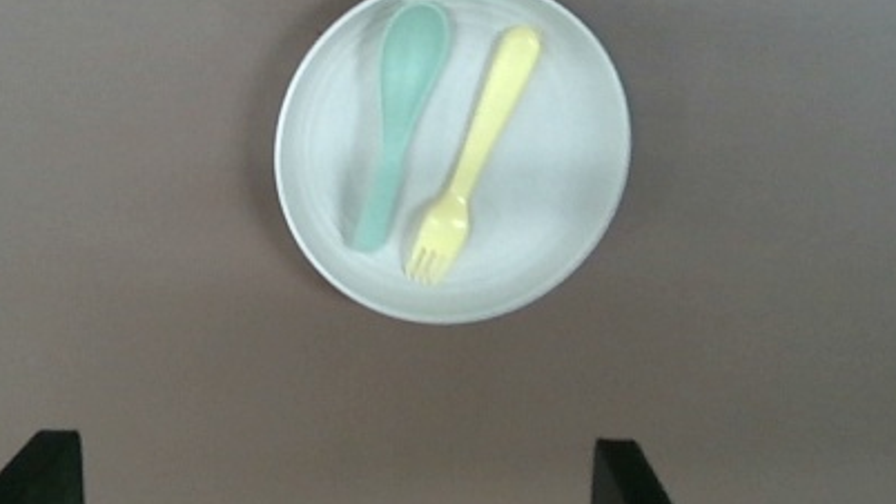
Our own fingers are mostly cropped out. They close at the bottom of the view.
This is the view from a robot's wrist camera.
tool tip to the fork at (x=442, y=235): 0.340 m
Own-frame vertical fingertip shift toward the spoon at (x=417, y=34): up
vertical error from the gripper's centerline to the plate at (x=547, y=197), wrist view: up 0.010 m
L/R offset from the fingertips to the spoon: right 0.023 m
